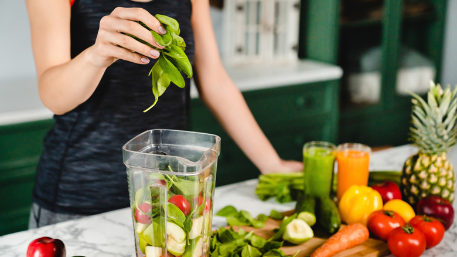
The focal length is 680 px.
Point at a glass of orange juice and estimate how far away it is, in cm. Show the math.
Pixel: (351, 166)
Endpoints: (338, 199), (357, 144)
Apparent size = √((357 − 338)² + (199 − 144)²) = 58 px
Physical size ≈ 12.5 cm
Depth = focal length × physical size ÷ apparent size = 680 × 12.5 ÷ 58 = 146.6 cm
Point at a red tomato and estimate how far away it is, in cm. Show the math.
Pixel: (384, 223)
Endpoints: (367, 227), (402, 219)
Apparent size = √((402 − 367)² + (227 − 219)²) = 36 px
Physical size ≈ 6.9 cm
Depth = focal length × physical size ÷ apparent size = 680 × 6.9 ÷ 36 = 130.3 cm
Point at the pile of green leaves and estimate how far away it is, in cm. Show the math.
Pixel: (168, 57)
Endpoints: (149, 109), (168, 16)
Apparent size = √((168 − 149)² + (109 − 16)²) = 95 px
Physical size ≈ 14.9 cm
Depth = focal length × physical size ÷ apparent size = 680 × 14.9 ÷ 95 = 106.7 cm
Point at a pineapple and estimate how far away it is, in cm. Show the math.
Pixel: (432, 146)
Endpoints: (414, 205), (439, 84)
Apparent size = √((439 − 414)² + (205 − 84)²) = 124 px
Physical size ≈ 25.1 cm
Depth = focal length × physical size ÷ apparent size = 680 × 25.1 ÷ 124 = 137.6 cm
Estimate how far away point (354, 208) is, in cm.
133.7
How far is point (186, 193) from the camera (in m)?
1.088
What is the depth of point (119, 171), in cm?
142.8
